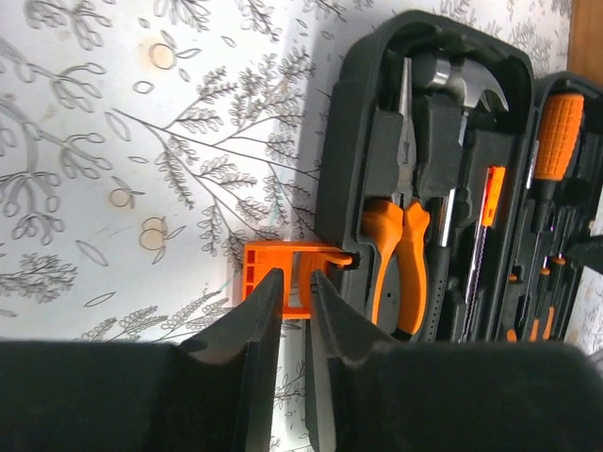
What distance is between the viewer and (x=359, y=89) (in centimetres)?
15.3

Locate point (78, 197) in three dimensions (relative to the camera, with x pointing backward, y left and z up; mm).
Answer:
(-128, 79, 12)

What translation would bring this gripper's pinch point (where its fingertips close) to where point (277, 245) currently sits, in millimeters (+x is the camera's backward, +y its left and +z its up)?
(-17, 8, 12)

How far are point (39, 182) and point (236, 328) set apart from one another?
89mm

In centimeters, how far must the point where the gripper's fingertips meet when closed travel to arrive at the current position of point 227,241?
3.7

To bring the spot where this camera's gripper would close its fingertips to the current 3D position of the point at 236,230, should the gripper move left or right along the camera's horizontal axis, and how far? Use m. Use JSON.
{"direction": "left", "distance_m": 0.026}

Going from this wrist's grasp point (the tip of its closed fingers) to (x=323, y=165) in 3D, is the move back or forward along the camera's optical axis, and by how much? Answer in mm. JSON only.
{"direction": "forward", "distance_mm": 26}

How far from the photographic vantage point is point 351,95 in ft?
0.515

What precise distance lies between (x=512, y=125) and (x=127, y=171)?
0.737 feet

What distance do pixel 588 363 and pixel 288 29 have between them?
164mm

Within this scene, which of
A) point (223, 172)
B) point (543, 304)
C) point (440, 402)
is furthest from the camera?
point (543, 304)

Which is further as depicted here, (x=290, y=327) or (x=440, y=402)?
(x=290, y=327)

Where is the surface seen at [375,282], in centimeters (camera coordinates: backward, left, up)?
(-18.3, -3.6, -2.5)

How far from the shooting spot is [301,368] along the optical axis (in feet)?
0.678

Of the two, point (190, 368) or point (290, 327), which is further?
point (290, 327)

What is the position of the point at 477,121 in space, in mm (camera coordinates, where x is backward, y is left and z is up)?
(-217, -104, 66)

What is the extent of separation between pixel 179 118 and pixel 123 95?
21 millimetres

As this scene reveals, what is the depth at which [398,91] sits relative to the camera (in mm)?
182

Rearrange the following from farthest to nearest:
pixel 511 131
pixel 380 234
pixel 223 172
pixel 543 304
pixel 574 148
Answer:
pixel 543 304, pixel 574 148, pixel 511 131, pixel 380 234, pixel 223 172

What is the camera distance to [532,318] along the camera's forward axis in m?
0.316

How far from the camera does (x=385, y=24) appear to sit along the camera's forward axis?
0.149 m

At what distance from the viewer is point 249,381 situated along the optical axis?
6.1cm

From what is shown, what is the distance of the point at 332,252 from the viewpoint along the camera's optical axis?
0.173 meters

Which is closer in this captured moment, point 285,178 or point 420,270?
point 285,178

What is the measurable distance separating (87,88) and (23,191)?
1.58 inches

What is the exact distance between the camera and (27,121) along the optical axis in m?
0.115

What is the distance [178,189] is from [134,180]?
1.7cm
